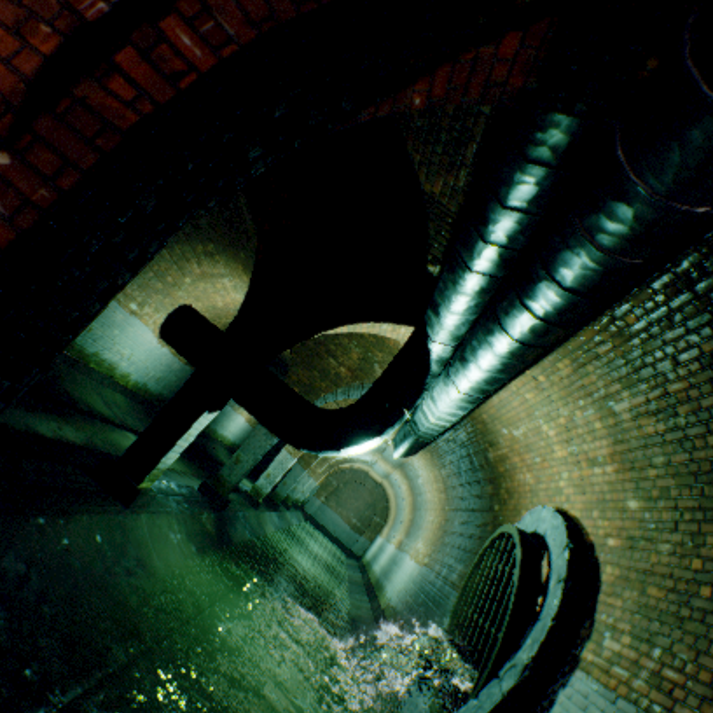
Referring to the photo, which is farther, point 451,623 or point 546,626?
point 451,623

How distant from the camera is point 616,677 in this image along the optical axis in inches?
186

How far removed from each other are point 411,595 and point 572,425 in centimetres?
874

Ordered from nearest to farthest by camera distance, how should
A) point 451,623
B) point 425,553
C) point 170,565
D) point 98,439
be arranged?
point 170,565, point 451,623, point 98,439, point 425,553

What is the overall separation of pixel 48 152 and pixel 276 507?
65.9 feet

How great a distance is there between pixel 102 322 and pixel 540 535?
1041cm

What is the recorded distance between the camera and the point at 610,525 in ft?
19.8

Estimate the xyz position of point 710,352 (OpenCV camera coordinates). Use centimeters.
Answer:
(255, -3, 425)

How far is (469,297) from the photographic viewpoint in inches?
206

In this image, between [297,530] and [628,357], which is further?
[297,530]

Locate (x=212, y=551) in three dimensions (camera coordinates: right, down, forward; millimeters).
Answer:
(-2379, 3191, 9014)

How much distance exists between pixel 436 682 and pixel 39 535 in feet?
18.7

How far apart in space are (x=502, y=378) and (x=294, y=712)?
14.7 ft

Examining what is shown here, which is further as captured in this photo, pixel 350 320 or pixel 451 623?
pixel 451 623

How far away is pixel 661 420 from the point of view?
16.6ft

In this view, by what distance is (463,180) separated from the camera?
4.90m

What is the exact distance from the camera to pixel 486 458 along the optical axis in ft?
35.3

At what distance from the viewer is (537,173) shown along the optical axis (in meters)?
3.36

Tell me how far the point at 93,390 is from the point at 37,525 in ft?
33.2

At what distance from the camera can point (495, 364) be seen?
5.05m

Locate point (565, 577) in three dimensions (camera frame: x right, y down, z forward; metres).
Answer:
(2.16, 2.31, 6.02)

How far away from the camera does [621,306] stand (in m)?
4.88

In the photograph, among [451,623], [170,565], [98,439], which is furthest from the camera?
[98,439]
